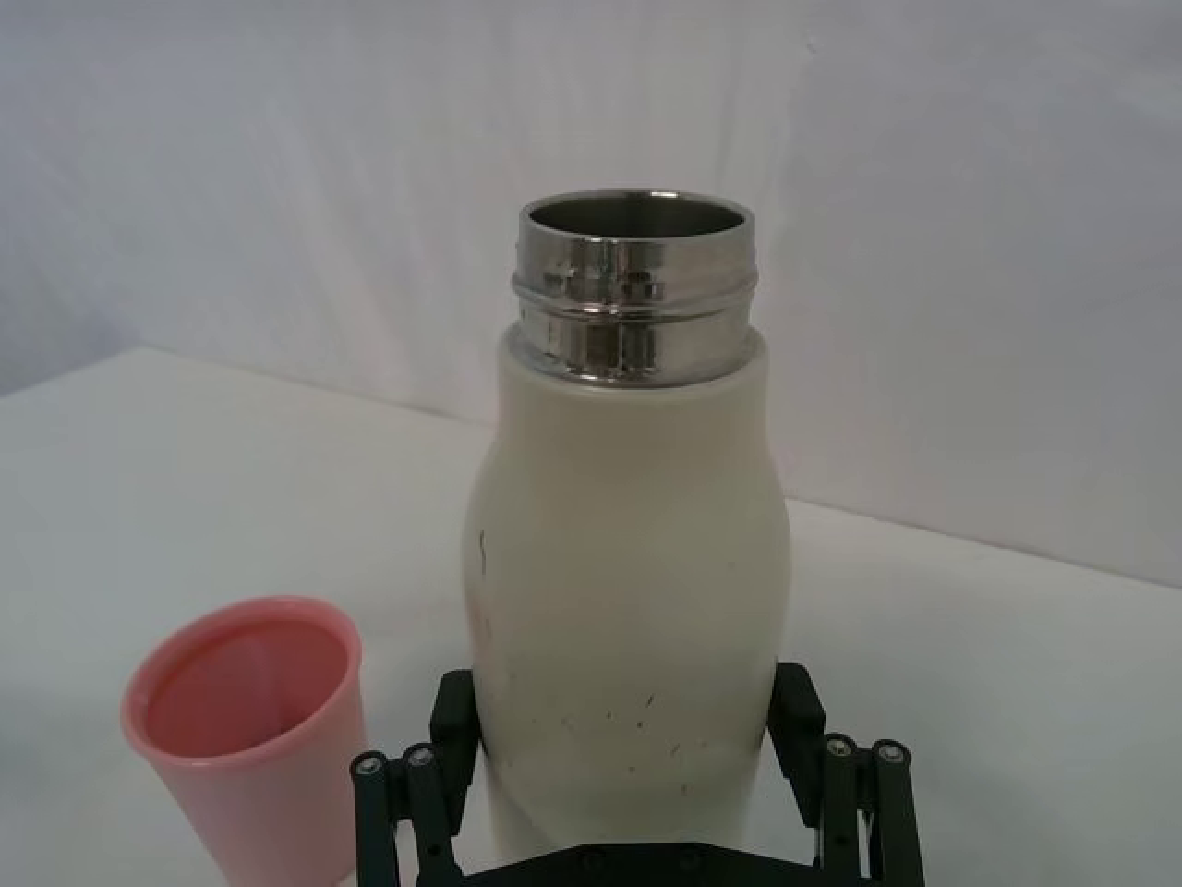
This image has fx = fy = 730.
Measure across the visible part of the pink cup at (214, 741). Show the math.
Actual size ≈ 6.5 cm
Endpoints: (130, 741), (364, 741)
Apparent size = 364 - 130 = 234 px
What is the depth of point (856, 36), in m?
0.32
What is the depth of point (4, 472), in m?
0.49
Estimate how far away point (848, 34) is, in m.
0.32
